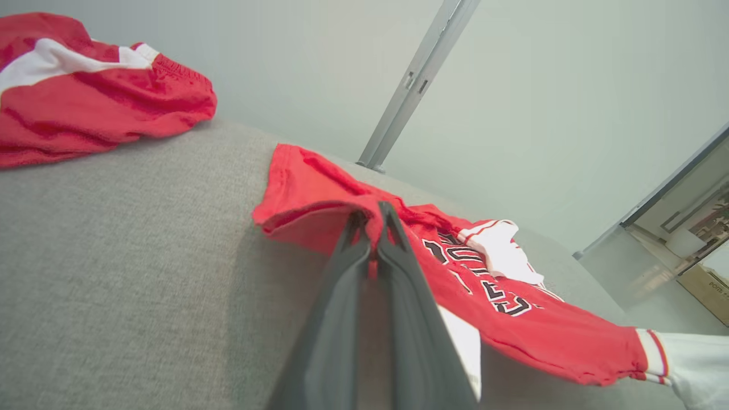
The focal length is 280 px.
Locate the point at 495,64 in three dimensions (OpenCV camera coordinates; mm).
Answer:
(297, -297, 623)

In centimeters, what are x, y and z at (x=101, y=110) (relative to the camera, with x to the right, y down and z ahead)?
(-21.3, -7.0, 21.8)

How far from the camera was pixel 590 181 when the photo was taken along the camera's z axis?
851 mm

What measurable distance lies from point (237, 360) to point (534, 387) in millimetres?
251

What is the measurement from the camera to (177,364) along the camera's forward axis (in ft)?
0.470

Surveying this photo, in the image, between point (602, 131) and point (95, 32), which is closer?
point (95, 32)

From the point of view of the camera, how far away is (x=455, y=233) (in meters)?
0.334

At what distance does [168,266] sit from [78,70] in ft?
0.645

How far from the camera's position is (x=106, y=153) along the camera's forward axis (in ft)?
0.720

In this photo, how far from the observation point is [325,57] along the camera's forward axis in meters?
0.584

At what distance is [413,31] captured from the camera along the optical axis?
0.570m

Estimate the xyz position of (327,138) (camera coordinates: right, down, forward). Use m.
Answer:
(-0.090, -0.145, 0.706)

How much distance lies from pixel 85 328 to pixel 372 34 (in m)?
0.610

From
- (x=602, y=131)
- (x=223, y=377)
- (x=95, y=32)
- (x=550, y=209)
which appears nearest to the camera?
(x=223, y=377)

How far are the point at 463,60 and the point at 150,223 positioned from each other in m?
0.647

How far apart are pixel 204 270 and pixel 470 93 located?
0.666 m

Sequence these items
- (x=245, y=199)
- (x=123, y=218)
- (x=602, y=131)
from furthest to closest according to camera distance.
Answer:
(x=602, y=131) > (x=245, y=199) > (x=123, y=218)

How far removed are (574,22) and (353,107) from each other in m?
0.509

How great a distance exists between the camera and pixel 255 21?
0.524 m

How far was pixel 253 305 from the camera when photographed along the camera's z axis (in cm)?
18.5

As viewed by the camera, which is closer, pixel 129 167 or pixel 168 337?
pixel 168 337

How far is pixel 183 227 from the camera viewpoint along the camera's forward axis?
0.202 metres

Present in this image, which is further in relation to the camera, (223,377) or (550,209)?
(550,209)
